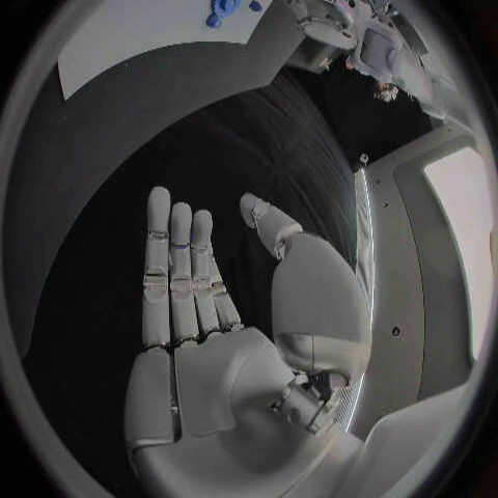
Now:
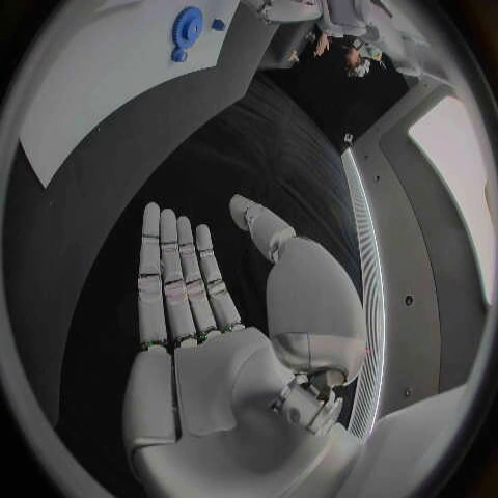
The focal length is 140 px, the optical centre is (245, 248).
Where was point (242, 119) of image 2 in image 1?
[262, 109]
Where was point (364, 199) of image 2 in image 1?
[369, 221]
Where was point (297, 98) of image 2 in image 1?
[320, 104]
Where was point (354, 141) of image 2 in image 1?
[369, 163]
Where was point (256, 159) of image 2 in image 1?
[270, 150]
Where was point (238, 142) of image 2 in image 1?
[254, 130]
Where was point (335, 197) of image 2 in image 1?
[341, 211]
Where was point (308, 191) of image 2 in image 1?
[316, 196]
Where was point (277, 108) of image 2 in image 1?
[299, 108]
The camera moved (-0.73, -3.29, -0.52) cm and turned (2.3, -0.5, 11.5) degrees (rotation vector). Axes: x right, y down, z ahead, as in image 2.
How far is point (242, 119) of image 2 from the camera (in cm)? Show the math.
Match in image 1: (262, 109)
Lens distortion: too large to triangulate
Depth by eye ≈ 98.7 cm
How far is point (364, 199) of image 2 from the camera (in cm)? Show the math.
Match in image 1: (369, 221)
Lens distortion: too large to triangulate
Depth by eye ≈ 151.2 cm
